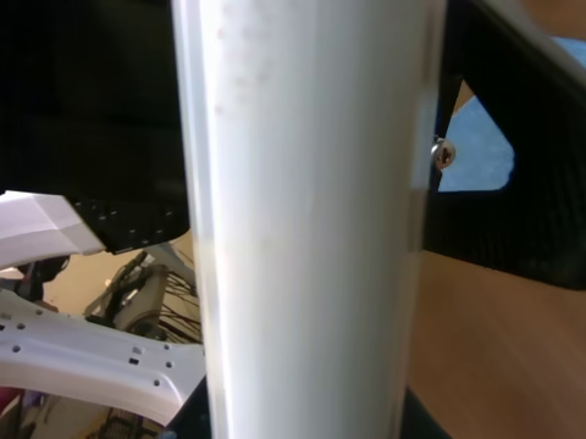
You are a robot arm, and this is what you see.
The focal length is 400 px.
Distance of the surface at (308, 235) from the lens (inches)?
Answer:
1.9 in.
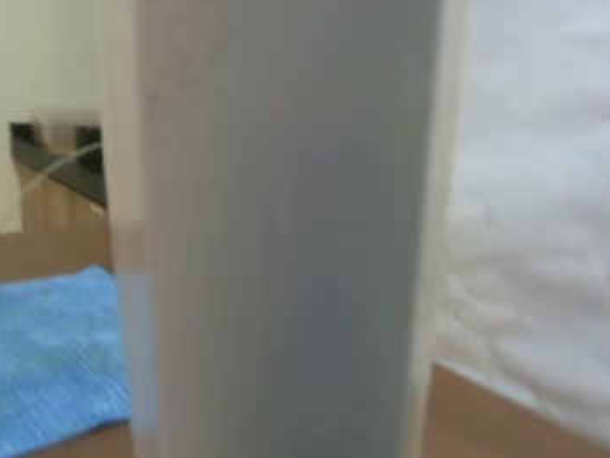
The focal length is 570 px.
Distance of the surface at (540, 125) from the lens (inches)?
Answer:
18.5 in.
